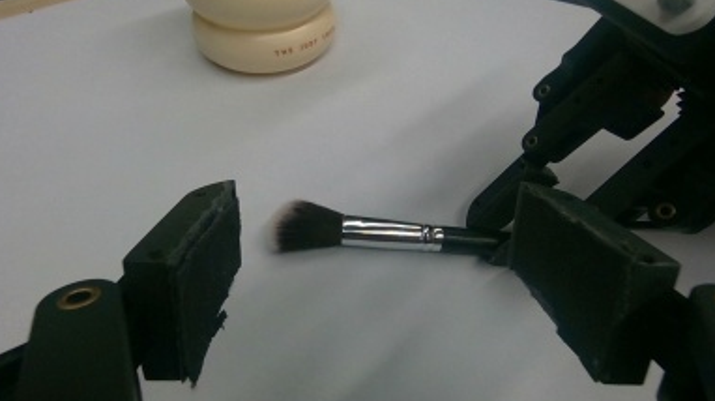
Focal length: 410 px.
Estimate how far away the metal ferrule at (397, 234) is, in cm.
19.1
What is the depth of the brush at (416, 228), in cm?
19.2
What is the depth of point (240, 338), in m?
0.17
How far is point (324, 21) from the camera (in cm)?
27.5
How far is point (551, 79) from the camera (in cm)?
17.6
